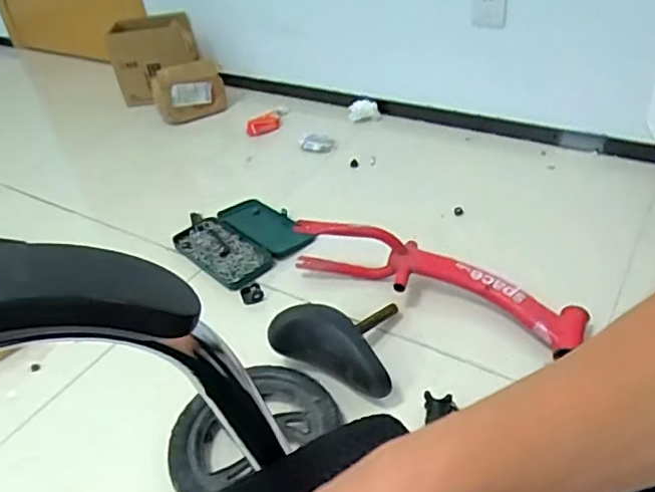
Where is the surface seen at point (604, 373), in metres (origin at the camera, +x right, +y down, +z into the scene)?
(0.121, 0.056, 0.248)

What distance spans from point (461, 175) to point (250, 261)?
0.620m

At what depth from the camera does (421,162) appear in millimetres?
1515

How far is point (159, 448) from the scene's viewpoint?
0.938 metres

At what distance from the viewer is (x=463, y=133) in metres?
1.535

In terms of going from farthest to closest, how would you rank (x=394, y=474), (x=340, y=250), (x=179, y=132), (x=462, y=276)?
(x=179, y=132) > (x=340, y=250) > (x=462, y=276) > (x=394, y=474)

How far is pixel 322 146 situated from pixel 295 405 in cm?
89.0

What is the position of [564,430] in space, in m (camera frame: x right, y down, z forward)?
(0.100, 0.078, 0.240)

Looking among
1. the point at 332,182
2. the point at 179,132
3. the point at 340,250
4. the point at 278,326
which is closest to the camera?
the point at 278,326

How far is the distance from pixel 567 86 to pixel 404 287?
82.9 centimetres

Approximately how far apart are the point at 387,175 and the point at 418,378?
0.655 m

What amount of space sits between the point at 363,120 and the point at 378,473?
1.549 m

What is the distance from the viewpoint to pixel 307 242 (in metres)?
1.268

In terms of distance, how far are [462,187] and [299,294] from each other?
588 millimetres

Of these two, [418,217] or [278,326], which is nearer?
[278,326]

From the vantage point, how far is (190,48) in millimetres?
1796

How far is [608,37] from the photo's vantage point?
59.68 inches

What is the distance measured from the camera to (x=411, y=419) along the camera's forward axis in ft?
3.071

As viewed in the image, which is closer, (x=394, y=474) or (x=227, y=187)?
(x=394, y=474)

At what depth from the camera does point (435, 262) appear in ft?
3.572

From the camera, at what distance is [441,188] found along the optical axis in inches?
59.04

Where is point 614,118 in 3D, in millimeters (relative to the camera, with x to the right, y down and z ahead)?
(782, -346, 1544)

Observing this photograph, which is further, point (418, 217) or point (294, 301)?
point (418, 217)
